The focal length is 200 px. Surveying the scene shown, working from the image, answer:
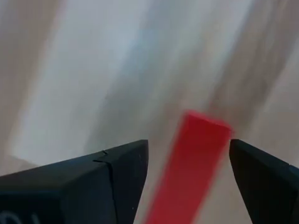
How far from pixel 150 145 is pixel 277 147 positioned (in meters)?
0.08

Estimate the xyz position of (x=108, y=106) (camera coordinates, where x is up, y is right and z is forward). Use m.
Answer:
(0.004, -0.025, 0.127)

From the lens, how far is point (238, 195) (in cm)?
13.2

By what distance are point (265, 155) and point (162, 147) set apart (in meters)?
0.06

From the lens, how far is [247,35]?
0.11m

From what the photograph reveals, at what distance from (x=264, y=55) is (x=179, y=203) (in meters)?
0.11

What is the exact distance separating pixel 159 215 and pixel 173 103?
7.8cm

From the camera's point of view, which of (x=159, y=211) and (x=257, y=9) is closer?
(x=257, y=9)

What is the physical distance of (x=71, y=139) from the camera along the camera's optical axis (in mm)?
133

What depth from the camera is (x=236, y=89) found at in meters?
0.12

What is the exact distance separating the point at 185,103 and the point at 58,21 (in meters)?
0.09

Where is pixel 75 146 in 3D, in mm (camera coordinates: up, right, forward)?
(-22, -46, 133)

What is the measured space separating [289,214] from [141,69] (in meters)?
0.10

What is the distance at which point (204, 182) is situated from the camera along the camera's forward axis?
0.432ft

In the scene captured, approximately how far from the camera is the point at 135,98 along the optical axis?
0.12 metres

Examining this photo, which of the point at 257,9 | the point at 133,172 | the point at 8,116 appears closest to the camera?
the point at 133,172

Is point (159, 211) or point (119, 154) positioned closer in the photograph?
point (119, 154)

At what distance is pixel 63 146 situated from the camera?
0.13 meters

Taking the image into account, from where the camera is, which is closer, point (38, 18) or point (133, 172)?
point (133, 172)

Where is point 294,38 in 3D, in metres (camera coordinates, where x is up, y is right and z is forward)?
(0.044, 0.086, 0.112)

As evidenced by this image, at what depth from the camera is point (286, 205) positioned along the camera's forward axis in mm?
57

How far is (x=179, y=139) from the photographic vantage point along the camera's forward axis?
0.419 ft

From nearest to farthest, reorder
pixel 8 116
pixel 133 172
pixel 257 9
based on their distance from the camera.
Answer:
pixel 133 172
pixel 257 9
pixel 8 116
